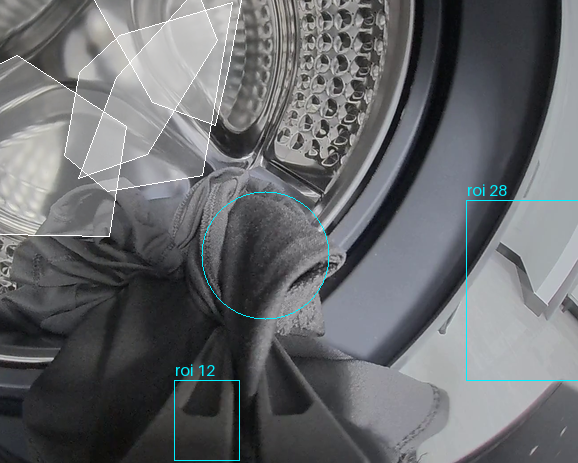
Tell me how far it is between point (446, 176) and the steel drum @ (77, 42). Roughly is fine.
approximately 12 inches
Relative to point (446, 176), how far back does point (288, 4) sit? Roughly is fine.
approximately 5 inches
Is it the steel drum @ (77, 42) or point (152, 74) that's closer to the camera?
the steel drum @ (77, 42)
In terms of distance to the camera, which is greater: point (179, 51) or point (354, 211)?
point (179, 51)
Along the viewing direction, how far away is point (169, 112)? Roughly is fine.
approximately 9 inches
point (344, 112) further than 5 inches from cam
yes
